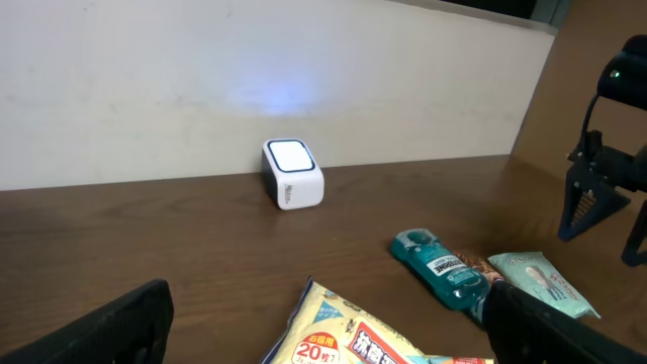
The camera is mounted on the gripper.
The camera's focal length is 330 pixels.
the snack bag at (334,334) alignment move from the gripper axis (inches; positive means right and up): [0.3, -7.0]
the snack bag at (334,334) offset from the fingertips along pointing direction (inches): 5.2
